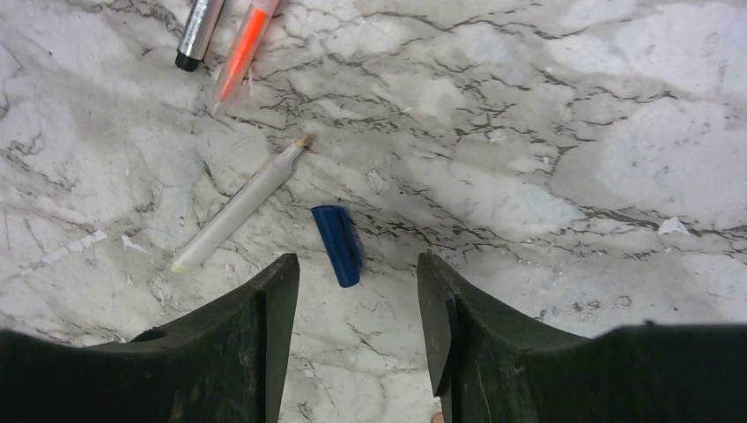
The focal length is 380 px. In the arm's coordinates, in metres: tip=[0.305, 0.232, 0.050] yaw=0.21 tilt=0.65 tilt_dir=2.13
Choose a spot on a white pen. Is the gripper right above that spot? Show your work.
White pen: at (273, 174)
Spot straight below the gripper: (381, 232)
Offset right in the image ~ -0.048 m
Offset up in the image ~ 0.029 m
Image right, in the arm's axes = (cos(yaw), sin(yaw)) = (cos(0.21), sin(0.21)) = (0.978, 0.208)
Image up, in the arm's axes = (-sin(yaw), cos(yaw)) = (-0.208, 0.978)
Move = offset right * image right + offset up * image up = -0.048 * (0.978, 0.208) + 0.029 * (-0.208, 0.978) = (-0.053, 0.018) m
Target = tip + move = (0.305, 0.232) + (-0.053, 0.018) = (0.252, 0.250) m
Distance to move = sqrt((-0.053)**2 + 0.018**2) = 0.056 m
Lined up (within 0.02 m)? 0.056 >= 0.02, so no
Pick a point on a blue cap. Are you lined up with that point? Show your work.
Blue cap: at (330, 215)
Spot straight below the gripper: (381, 232)
Offset right in the image ~ -0.021 m
Offset up in the image ~ 0.010 m
Image right, in the arm's axes = (cos(yaw), sin(yaw)) = (cos(0.21), sin(0.21)) = (0.978, 0.208)
Image up, in the arm's axes = (-sin(yaw), cos(yaw)) = (-0.208, 0.978)
Move = offset right * image right + offset up * image up = -0.021 * (0.978, 0.208) + 0.010 * (-0.208, 0.978) = (-0.023, 0.005) m
Target = tip + move = (0.305, 0.232) + (-0.023, 0.005) = (0.282, 0.237) m
Distance to move = sqrt((-0.023)**2 + 0.005**2) = 0.024 m
Lined up (within 0.02 m)? 0.024 >= 0.02, so no
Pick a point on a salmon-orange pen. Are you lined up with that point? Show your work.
Salmon-orange pen: at (255, 24)
Spot straight below the gripper: (381, 232)
Offset right in the image ~ -0.053 m
Offset up in the image ~ 0.093 m
Image right, in the arm's axes = (cos(yaw), sin(yaw)) = (cos(0.21), sin(0.21)) = (0.978, 0.208)
Image up, in the arm's axes = (-sin(yaw), cos(yaw)) = (-0.208, 0.978)
Move = offset right * image right + offset up * image up = -0.053 * (0.978, 0.208) + 0.093 * (-0.208, 0.978) = (-0.071, 0.080) m
Target = tip + move = (0.305, 0.232) + (-0.071, 0.080) = (0.234, 0.312) m
Distance to move = sqrt((-0.071)**2 + 0.080**2) = 0.107 m
Lined up (within 0.02 m)? 0.107 >= 0.02, so no
